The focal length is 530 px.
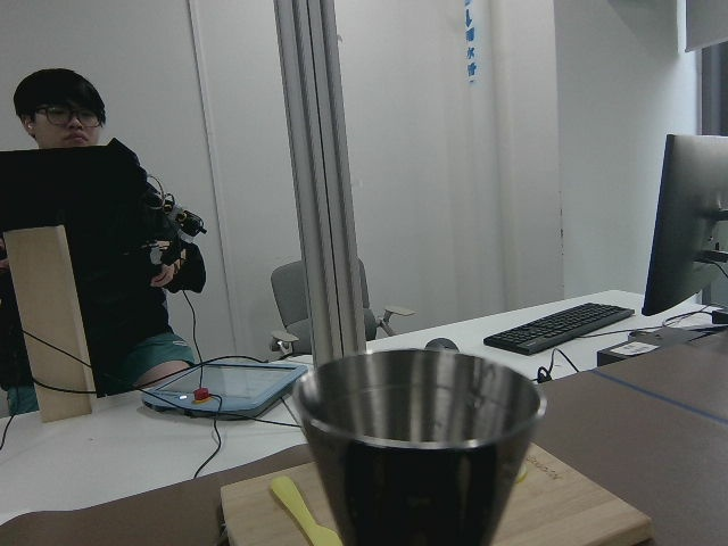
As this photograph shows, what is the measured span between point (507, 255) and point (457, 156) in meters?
0.621

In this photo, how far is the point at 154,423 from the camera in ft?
3.374

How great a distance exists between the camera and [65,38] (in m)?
2.123

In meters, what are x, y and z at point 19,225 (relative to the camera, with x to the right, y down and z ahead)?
(-0.674, -0.098, 1.030)

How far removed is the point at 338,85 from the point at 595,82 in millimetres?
2200

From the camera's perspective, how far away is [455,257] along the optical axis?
2.988m

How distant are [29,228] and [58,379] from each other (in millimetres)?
313

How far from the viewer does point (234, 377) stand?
1.155 meters

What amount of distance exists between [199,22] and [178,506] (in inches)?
89.90

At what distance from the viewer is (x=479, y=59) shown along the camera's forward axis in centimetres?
259.8

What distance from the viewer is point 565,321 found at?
54.26 inches

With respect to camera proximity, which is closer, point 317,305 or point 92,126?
point 317,305

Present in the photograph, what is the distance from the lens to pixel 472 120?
265.5 centimetres

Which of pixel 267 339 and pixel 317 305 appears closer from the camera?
pixel 317 305

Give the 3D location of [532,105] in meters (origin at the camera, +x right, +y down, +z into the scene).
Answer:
(0.767, -0.780, 2.413)

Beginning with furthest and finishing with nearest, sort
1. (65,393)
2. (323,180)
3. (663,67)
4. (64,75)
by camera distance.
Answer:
(663,67) > (64,75) > (65,393) > (323,180)

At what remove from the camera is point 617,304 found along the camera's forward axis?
1.572 meters

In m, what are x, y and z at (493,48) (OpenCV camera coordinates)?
(0.624, -1.107, 2.570)

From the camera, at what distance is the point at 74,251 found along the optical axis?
1178 millimetres

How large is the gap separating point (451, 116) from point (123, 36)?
162.7 centimetres

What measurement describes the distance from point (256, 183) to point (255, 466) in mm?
2030

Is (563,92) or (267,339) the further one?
(267,339)

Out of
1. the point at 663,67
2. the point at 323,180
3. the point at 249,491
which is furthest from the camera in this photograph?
the point at 663,67
